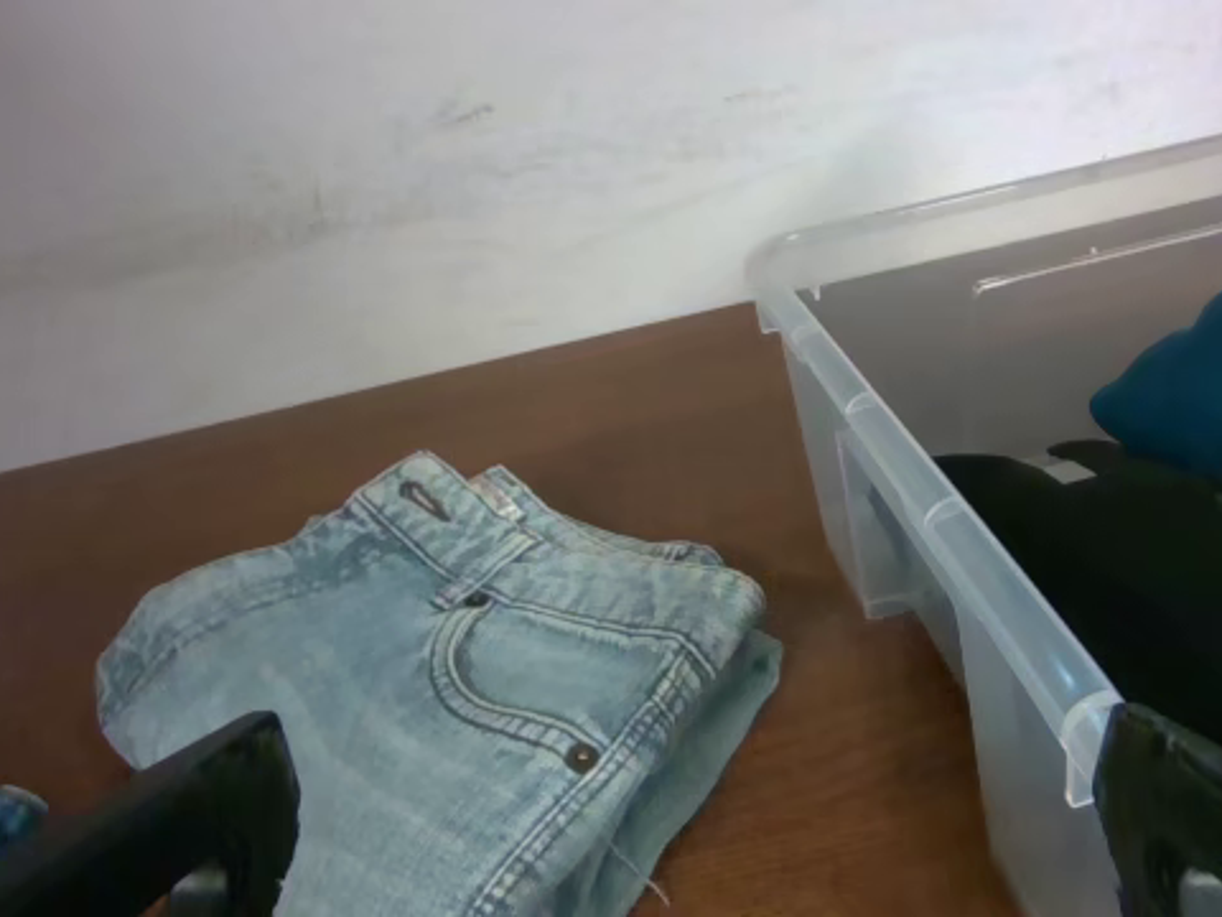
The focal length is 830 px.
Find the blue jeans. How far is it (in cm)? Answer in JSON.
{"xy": [510, 663], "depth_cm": 30.0}
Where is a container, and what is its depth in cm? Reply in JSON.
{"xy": [963, 306], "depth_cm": 35.9}
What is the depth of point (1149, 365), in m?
0.347
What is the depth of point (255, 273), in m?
0.572
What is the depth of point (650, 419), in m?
0.512
